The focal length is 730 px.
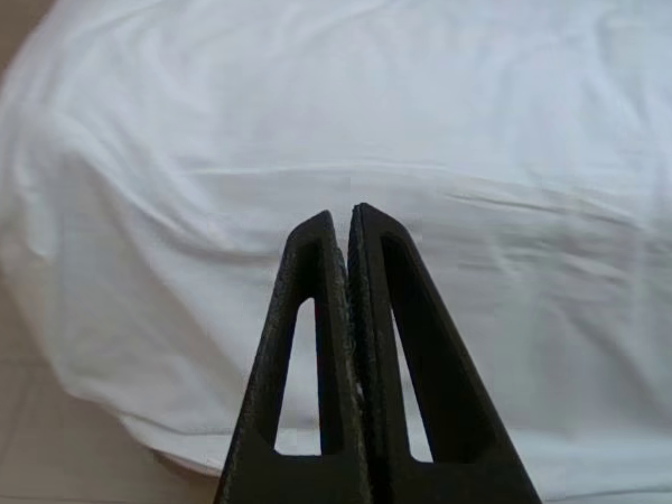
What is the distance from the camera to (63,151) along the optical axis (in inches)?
16.34

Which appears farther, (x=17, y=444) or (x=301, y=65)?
(x=17, y=444)

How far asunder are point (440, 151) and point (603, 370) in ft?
0.617

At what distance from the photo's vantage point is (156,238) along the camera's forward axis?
43.1 cm

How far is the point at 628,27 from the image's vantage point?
521 millimetres

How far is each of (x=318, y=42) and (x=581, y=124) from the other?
168mm

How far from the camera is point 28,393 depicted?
902 mm

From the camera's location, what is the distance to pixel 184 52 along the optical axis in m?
0.454

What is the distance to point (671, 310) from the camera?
0.458m

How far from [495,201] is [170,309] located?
0.690ft

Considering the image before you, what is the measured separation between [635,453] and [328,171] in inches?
12.07

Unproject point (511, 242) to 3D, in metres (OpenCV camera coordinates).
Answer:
(0.100, -0.005, 0.430)

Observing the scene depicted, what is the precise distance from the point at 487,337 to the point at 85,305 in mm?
262

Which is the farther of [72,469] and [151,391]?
[72,469]

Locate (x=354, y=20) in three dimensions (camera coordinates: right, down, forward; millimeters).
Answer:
(11, -154, 490)

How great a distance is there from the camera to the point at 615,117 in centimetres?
44.5

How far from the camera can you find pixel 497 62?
1.536 feet

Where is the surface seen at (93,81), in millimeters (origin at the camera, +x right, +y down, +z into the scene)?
(-148, -104, 434)

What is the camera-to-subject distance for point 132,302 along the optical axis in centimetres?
46.6

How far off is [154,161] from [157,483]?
532 millimetres

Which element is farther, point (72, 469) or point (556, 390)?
point (72, 469)
